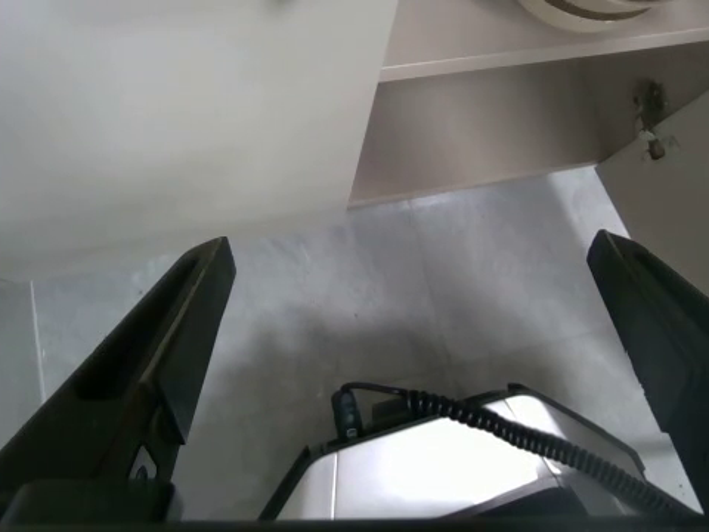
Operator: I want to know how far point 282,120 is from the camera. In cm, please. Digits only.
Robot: 34
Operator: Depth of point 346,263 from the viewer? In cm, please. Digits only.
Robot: 73
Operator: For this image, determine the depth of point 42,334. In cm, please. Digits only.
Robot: 66
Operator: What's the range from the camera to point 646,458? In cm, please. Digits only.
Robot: 72
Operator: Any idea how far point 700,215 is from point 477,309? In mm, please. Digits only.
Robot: 318
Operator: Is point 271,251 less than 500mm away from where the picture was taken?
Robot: No.
